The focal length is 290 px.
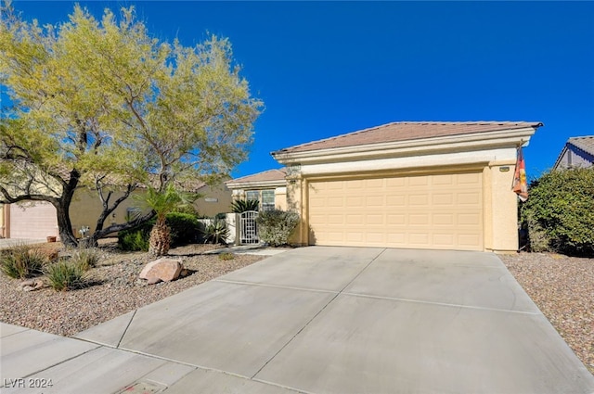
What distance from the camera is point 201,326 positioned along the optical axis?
400 cm

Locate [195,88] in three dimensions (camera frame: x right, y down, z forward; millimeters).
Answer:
(-3240, -3461, 9375)

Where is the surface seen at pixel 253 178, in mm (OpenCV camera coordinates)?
(-2774, -1193, 18906)

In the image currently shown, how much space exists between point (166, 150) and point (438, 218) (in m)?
9.22

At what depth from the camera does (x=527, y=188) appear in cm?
897

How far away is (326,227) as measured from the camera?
10.8 metres

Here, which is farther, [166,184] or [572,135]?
[572,135]

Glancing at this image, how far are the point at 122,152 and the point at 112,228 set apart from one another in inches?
167

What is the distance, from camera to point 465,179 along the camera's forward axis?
896cm

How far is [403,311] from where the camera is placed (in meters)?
4.28

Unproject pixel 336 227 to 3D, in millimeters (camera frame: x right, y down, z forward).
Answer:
(1425, 1106, 10625)

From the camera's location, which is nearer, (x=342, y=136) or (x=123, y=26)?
(x=123, y=26)

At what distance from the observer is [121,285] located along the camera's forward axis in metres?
6.10

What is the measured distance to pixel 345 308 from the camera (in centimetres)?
448

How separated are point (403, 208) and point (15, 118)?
12.6 m

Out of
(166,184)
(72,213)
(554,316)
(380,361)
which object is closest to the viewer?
(380,361)

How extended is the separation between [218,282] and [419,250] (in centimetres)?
611

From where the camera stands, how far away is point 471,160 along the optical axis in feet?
28.7

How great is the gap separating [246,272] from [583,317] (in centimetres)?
590

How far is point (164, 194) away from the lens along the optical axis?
8.52m

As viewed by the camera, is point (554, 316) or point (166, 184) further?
point (166, 184)

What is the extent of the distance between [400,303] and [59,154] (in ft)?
34.5

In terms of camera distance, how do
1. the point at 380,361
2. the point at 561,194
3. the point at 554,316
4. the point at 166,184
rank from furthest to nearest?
the point at 166,184, the point at 561,194, the point at 554,316, the point at 380,361
